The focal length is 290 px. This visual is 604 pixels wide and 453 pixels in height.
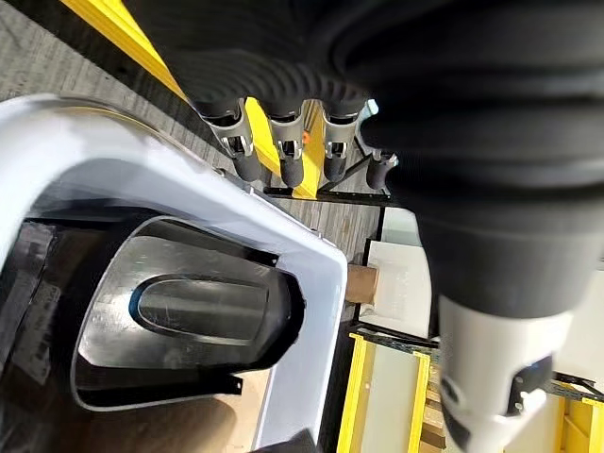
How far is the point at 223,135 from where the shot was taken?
0.138 metres

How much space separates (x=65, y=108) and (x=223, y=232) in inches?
7.18

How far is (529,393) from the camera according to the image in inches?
2.49

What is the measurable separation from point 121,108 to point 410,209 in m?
0.158

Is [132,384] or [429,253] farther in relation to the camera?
[132,384]

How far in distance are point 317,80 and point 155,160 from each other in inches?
4.62

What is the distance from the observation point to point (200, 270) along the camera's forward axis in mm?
294

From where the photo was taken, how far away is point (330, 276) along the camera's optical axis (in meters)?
0.463

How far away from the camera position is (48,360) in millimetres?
200

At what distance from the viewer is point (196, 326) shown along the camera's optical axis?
11.66 inches

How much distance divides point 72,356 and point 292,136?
174mm

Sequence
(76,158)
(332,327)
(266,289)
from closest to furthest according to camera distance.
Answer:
(76,158) → (266,289) → (332,327)

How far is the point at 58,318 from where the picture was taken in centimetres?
17.7

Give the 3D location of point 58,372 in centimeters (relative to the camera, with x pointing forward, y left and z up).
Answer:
(17.3, 14.7, -7.6)

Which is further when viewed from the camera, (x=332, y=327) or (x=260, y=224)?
(x=332, y=327)

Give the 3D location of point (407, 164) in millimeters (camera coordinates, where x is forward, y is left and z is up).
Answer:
(63, -21, 17)

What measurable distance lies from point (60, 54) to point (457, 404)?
685 mm

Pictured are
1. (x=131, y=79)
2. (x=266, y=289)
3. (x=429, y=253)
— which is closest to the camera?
(x=429, y=253)

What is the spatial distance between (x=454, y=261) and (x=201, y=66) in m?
0.080

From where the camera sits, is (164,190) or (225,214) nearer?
(164,190)

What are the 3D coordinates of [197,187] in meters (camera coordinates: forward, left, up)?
(0.198, 0.074, 0.038)

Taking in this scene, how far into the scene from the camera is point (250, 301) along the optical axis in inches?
14.13

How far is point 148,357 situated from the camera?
25.7 cm
